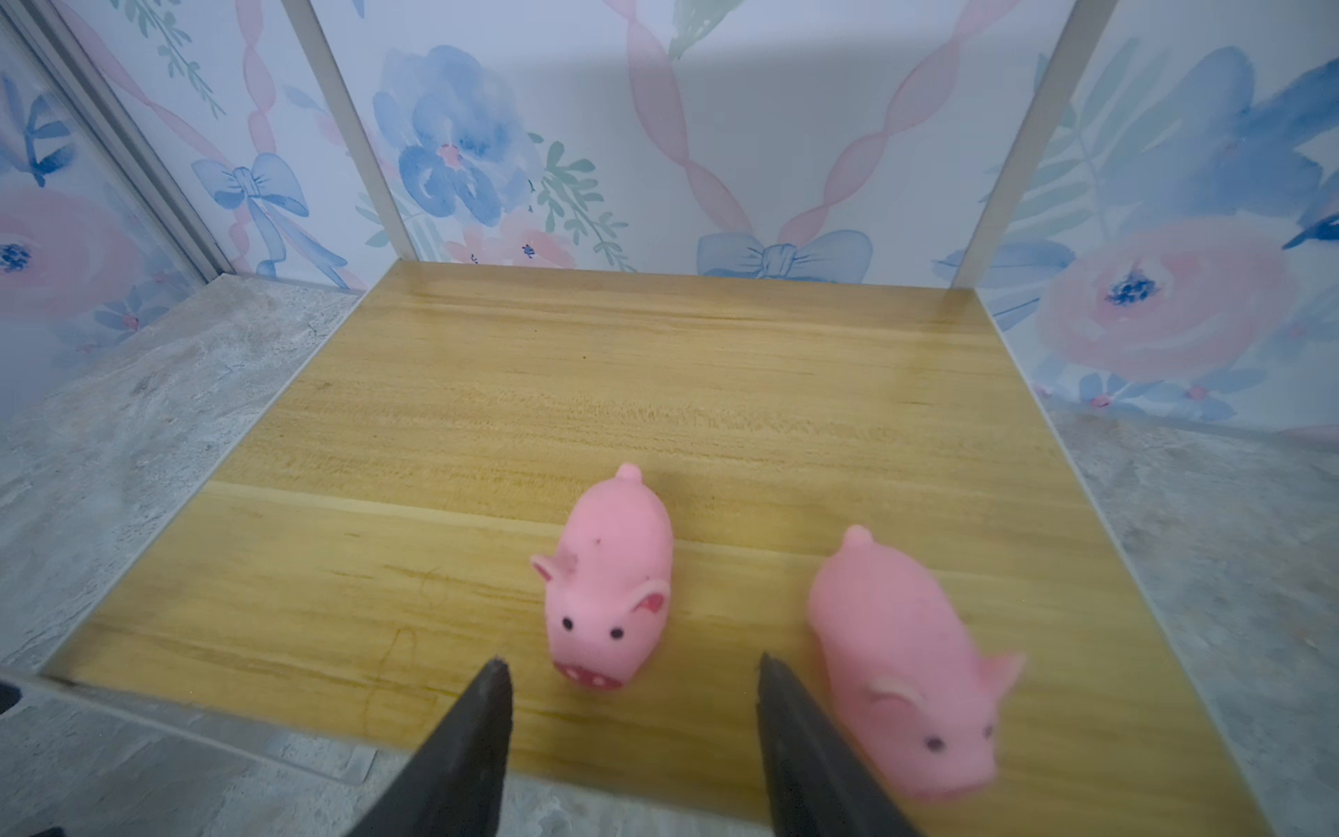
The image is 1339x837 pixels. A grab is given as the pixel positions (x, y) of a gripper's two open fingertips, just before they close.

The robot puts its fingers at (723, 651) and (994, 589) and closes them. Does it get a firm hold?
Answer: Yes

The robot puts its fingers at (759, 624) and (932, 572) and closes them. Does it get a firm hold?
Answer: Yes

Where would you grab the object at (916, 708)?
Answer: [[781, 702], [973, 628]]

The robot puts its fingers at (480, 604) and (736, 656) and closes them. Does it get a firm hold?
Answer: Yes

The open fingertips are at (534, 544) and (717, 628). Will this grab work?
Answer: Yes

